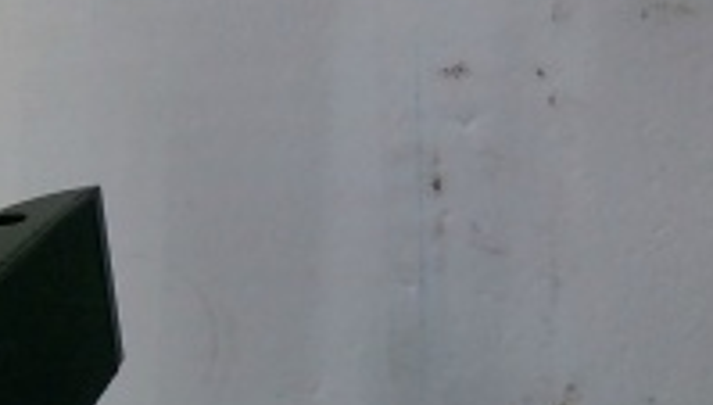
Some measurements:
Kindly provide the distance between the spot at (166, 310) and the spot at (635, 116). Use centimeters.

approx. 14.6 cm

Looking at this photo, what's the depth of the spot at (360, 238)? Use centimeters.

approx. 22.3 cm

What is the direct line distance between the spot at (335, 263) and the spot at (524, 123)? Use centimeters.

approx. 6.7 cm

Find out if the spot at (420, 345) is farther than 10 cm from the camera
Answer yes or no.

yes

